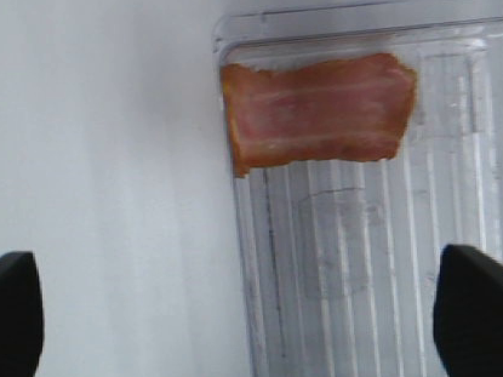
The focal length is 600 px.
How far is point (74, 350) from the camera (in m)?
0.285
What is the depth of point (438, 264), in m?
0.287
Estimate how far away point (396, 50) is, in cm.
27.4
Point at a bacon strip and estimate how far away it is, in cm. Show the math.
Location: (341, 108)
Edges: (228, 121), (414, 99)
Apparent size = sqrt((414 - 228)**2 + (121 - 99)**2) = 187 px
Physical size ~ 8.6 cm
Depth = focal length * physical size / apparent size = 600 * 8.6 / 187 = 27.6 cm
